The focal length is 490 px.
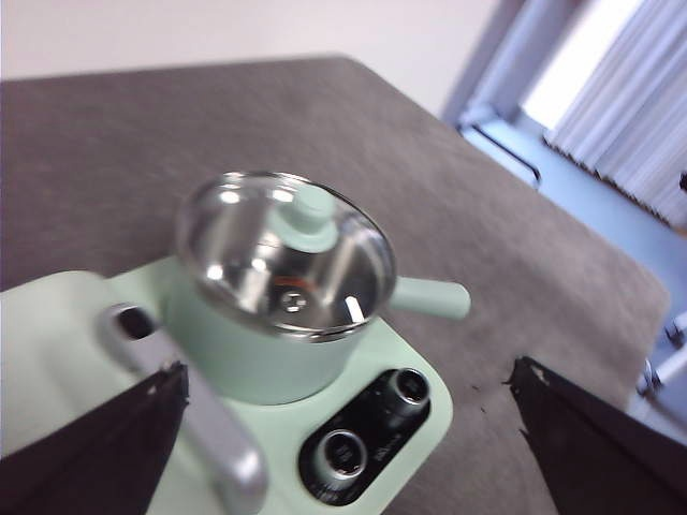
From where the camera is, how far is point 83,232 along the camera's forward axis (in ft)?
1.534

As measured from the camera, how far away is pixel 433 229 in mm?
687

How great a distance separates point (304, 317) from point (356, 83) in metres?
0.760

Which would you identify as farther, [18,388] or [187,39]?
[187,39]

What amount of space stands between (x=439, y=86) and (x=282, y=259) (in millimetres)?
1274

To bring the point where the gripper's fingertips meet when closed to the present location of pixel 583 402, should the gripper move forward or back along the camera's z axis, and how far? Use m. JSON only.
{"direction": "back", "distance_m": 0.028}

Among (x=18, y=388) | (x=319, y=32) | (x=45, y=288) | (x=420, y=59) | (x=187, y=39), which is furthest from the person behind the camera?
(x=420, y=59)

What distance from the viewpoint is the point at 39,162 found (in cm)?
51.3

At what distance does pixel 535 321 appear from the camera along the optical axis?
0.620 m

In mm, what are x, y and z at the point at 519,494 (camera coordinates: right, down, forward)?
(148, 210, 434)

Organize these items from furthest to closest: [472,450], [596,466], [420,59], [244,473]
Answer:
[420,59] > [472,450] > [244,473] > [596,466]

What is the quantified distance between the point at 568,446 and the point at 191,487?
0.747ft

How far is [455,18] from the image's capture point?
1253mm

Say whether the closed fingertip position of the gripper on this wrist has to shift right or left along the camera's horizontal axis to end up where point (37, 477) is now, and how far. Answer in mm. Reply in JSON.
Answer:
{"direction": "left", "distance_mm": 49}

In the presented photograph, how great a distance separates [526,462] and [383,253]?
0.257 meters

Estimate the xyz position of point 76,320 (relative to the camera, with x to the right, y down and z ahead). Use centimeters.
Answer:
(-17.3, 3.9, 30.9)

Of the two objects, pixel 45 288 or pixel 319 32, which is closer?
pixel 45 288

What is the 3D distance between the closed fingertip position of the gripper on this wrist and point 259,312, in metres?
0.184

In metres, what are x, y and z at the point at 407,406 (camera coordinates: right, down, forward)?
(0.043, 0.114, 0.374)

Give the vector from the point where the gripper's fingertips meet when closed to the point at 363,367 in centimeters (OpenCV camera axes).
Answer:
(0.9, 6.2, 28.4)

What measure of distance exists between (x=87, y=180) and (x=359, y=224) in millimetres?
320

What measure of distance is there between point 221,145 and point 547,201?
0.578 metres

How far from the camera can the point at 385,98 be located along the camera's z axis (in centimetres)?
95.6

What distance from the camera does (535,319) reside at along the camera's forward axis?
0.624 m

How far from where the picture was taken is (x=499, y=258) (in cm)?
69.3

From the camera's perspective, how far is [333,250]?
1.128ft
